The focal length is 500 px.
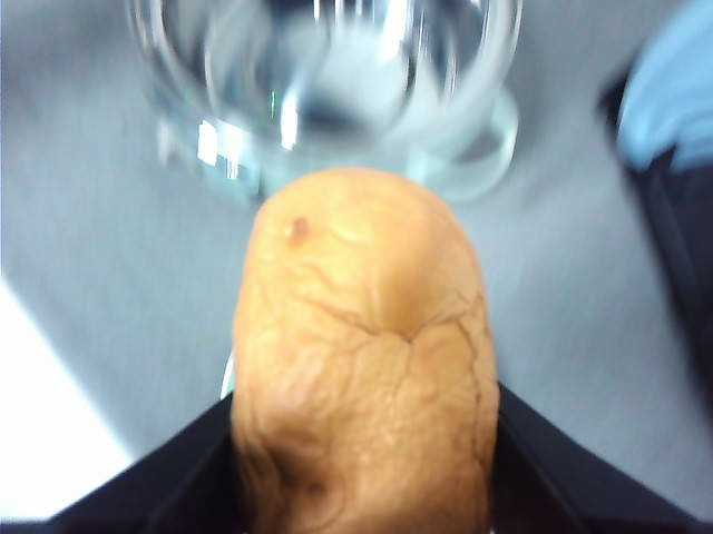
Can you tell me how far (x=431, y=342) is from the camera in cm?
8.3

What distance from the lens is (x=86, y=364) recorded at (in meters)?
0.389

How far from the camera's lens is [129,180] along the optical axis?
0.413 meters

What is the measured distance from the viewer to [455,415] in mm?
81

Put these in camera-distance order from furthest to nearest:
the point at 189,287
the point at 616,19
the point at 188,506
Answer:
the point at 616,19 > the point at 189,287 > the point at 188,506

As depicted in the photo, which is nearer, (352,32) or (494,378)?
(494,378)

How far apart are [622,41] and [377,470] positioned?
0.496 meters

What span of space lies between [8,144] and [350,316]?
455 millimetres

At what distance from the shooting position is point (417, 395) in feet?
0.260

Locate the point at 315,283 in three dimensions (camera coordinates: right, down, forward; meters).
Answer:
(-0.009, 0.003, 0.085)

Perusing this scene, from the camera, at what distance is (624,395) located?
401 millimetres

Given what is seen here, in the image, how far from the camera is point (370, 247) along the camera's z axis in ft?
0.285

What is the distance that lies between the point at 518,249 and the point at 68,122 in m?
0.387

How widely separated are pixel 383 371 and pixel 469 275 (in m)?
0.027

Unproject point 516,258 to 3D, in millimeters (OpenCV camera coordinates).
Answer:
(124, -6, 416)

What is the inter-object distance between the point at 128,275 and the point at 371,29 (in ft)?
0.902

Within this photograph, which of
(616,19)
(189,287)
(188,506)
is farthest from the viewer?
(616,19)

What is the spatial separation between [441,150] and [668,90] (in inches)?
7.90

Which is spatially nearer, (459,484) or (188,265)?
(459,484)

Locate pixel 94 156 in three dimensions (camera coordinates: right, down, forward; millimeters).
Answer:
(-223, -90, 415)

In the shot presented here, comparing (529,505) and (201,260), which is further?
(201,260)

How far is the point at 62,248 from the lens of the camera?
40.2cm

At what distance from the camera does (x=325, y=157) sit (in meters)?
0.286
